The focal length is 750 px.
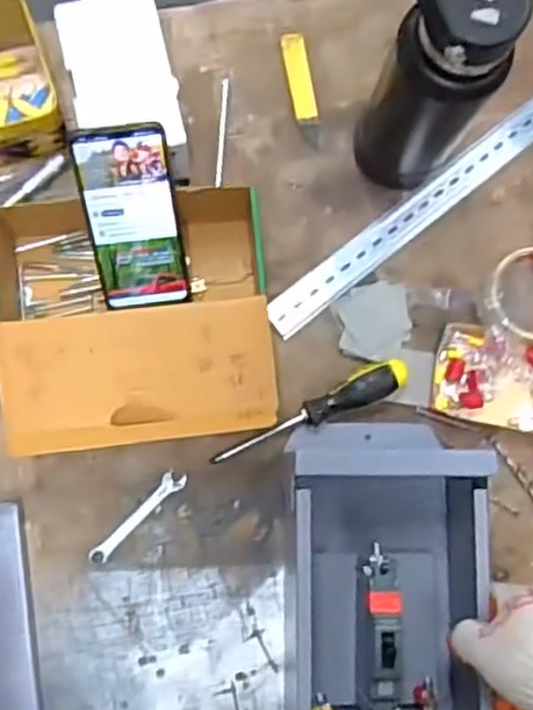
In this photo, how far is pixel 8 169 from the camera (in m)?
0.70

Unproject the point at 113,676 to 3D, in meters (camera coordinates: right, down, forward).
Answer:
(-0.134, 0.282, 0.647)

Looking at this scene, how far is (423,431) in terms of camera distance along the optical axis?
702mm

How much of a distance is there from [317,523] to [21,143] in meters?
0.43

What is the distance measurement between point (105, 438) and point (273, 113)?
14.09 inches

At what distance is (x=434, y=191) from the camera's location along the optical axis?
73.4cm

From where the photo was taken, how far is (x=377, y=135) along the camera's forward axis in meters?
0.68

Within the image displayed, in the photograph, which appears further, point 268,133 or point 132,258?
point 268,133

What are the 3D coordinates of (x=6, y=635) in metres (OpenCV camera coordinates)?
(-0.225, 0.242, 0.639)

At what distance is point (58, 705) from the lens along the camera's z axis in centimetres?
64.0

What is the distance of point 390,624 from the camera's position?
0.59 metres

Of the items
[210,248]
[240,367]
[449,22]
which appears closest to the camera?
[449,22]

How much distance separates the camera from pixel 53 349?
624 mm

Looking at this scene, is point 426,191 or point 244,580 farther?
point 426,191

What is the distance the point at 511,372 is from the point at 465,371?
0.159ft

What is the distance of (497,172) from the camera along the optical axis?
0.74 m

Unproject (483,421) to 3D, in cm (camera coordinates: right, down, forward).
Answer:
(20.4, 6.3, 70.5)

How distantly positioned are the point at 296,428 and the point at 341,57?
374 millimetres

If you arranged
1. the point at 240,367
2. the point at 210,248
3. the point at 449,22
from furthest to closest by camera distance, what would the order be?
the point at 210,248 → the point at 240,367 → the point at 449,22

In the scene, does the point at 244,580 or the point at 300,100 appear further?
the point at 300,100

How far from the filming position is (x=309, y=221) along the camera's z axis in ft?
2.41

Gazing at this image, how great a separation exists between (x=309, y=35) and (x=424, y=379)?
1.186 feet

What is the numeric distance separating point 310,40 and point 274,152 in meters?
0.13
